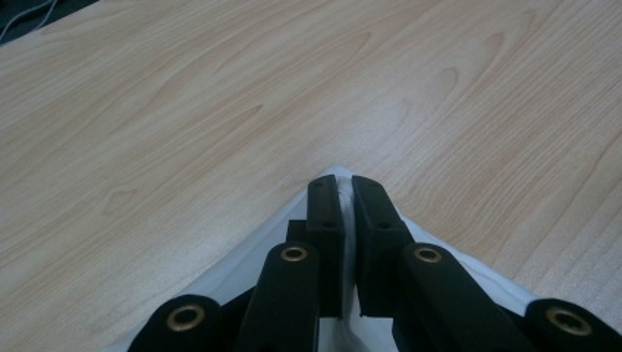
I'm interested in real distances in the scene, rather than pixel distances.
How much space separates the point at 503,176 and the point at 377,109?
0.082 metres

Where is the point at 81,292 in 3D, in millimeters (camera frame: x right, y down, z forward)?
(-118, 60, 162)

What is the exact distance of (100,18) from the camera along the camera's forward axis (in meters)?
0.263

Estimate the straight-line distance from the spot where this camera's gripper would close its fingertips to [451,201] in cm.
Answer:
8.7

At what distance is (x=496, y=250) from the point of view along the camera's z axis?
0.158 metres

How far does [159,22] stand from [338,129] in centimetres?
17.8

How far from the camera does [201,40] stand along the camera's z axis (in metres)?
0.241

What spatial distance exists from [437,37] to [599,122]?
111mm

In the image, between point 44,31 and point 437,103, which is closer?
point 437,103

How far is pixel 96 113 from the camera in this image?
0.708 feet

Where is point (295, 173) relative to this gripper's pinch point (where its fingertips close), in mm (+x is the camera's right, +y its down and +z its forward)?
(-19, -9, 71)

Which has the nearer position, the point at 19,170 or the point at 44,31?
the point at 19,170

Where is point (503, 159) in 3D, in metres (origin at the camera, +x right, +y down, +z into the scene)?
(0.109, -0.010, 0.180)

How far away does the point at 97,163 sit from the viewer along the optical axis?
197mm

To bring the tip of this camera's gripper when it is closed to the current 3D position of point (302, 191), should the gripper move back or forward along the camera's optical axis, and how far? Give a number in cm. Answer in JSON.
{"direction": "forward", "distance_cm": 6.5}

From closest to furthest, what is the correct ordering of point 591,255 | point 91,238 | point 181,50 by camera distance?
point 591,255 → point 91,238 → point 181,50

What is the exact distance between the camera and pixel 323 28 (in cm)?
23.8

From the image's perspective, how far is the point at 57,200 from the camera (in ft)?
0.616

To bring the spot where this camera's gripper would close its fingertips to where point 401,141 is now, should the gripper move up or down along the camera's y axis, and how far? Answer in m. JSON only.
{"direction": "up", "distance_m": 0.028}

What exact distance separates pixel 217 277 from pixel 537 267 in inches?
6.13

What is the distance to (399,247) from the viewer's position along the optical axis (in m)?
0.074

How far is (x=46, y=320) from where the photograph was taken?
15.8 cm

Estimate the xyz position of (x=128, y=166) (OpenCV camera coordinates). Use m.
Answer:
(-0.113, -0.006, 0.195)

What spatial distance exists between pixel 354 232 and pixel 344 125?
11.7 centimetres

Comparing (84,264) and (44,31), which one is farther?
(44,31)

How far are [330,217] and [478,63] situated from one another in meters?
0.189

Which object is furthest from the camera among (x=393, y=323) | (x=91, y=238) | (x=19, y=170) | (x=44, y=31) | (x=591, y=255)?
(x=44, y=31)
